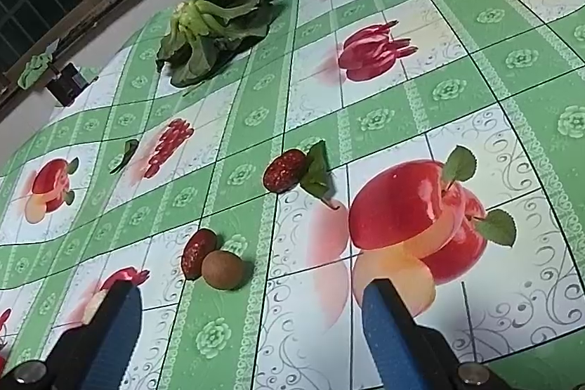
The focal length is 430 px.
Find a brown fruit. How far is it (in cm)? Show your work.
Location: (220, 269)
Endpoints: (202, 270), (245, 270)
Apparent span = 245 - 202 = 43 px
Actual span ≈ 2.2 cm
Distance from the camera = focal length · actual span / apparent span = 430 · 2.2 / 43 = 22.0 cm
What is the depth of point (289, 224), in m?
0.239
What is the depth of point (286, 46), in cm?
42.5
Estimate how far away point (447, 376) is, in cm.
7.3
